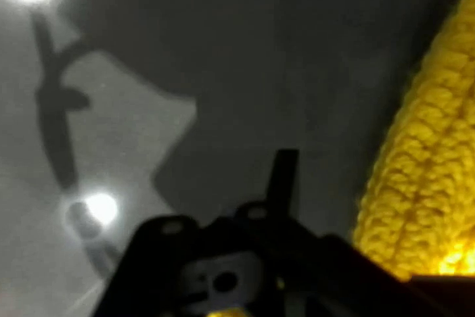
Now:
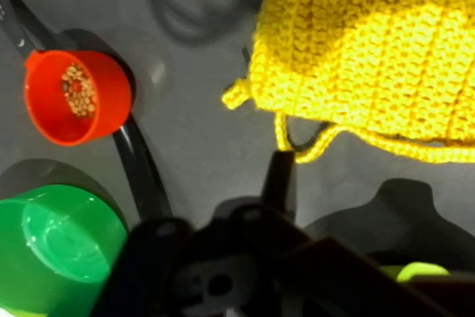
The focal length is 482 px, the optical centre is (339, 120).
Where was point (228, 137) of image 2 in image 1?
out of view
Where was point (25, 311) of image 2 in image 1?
out of view
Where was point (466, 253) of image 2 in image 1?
out of view
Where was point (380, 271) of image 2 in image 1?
on the gripper
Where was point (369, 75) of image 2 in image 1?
hidden
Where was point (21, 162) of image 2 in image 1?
out of view
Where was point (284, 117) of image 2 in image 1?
out of view
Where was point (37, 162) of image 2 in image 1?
out of view
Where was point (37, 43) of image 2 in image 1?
out of view
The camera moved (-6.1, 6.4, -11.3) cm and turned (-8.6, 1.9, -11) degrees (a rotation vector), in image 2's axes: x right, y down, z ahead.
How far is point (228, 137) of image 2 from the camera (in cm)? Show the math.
Match in image 1: out of view, so can't triangulate
Depth by eye ≈ 35.1 cm
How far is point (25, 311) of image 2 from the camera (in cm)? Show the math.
Match in image 1: out of view, so can't triangulate
Depth by eye ≈ 39.4 cm
